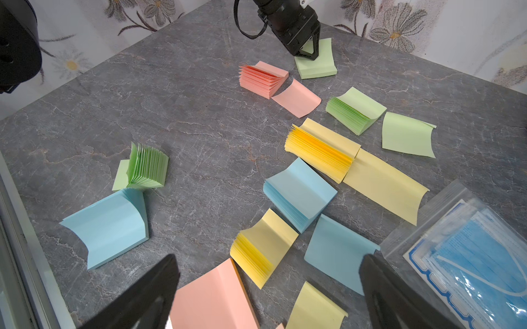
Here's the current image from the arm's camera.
From the camera's view, is it untrue that the loose blue page located at column 336, row 250 is not to the left of the curled blue block located at column 109, row 225? -> No.
If you index the photo as a matrix with rows counted from the top, does the curled blue block located at column 109, row 225 sit in a later row than the loose yellow page located at column 310, row 310? -> No.
To separate the mask packet located at column 470, row 257 from the curled blue block located at column 109, row 225 by inserting the gripper between them, on which side of the curled blue block located at column 109, row 225 does it enter in the image, right or left? -> Right.
After the wrist spins the camera 360 degrees about its viewing axis, where does the mask packet located at column 470, row 257 appear, right or left? -> Right.
If I draw an arrow from the gripper to the loose blue page located at column 336, row 250, does it point left or right? -> Right.
